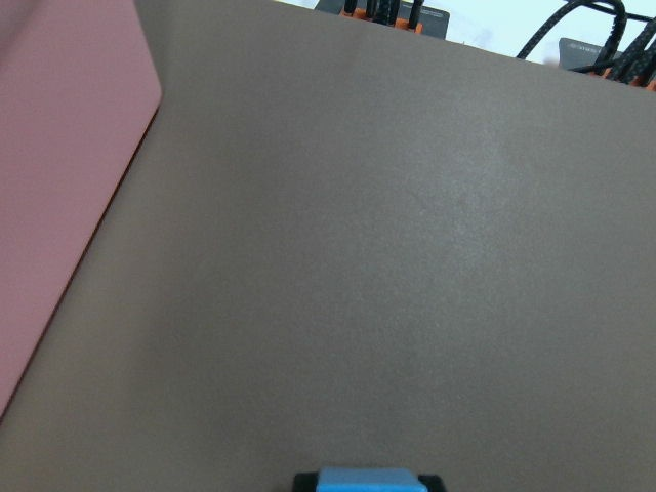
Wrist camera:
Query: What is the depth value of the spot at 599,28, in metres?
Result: Around 0.376 metres.
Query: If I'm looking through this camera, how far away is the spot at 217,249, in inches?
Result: Somewhere near 7.7 inches.
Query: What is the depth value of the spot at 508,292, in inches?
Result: That's 7.7 inches.
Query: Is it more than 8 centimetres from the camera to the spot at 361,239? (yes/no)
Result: yes
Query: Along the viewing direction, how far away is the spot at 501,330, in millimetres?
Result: The spot at 501,330 sits about 189 millimetres away.
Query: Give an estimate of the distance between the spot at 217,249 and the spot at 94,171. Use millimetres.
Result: Roughly 54 millimetres in a straight line.
